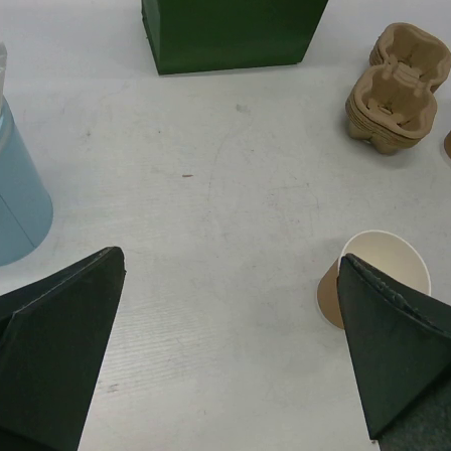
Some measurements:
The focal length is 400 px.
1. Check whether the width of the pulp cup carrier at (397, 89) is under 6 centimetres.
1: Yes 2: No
2
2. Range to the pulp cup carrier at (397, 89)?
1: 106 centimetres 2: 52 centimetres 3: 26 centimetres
2
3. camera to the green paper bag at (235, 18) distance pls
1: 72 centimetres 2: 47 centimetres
2
